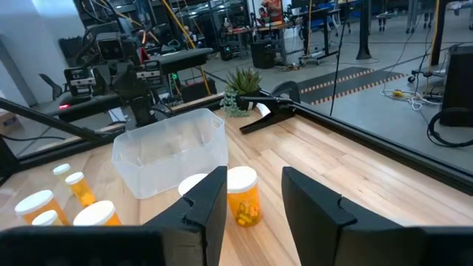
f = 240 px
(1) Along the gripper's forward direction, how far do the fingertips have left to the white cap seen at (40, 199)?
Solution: 0.19 m
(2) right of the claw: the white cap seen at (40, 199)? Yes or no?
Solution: no
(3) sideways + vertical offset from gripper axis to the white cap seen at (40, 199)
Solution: left 0.30 m / down 0.15 m
